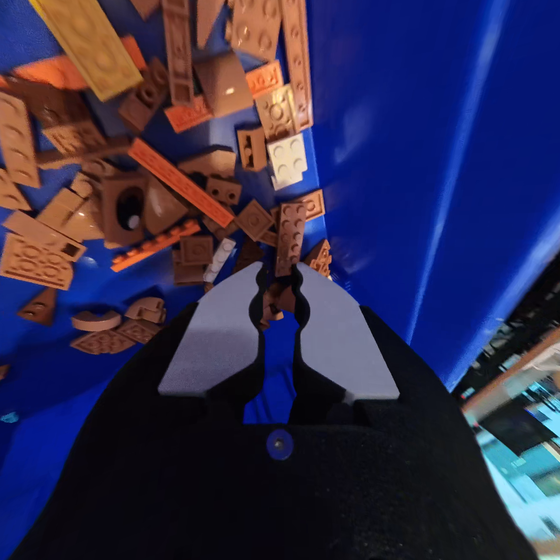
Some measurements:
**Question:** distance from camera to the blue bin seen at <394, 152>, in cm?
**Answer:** 7.6

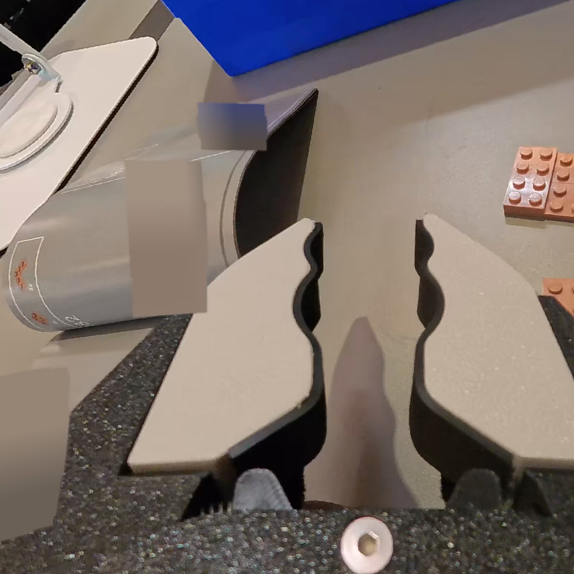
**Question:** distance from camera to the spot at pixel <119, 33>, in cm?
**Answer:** 44.0

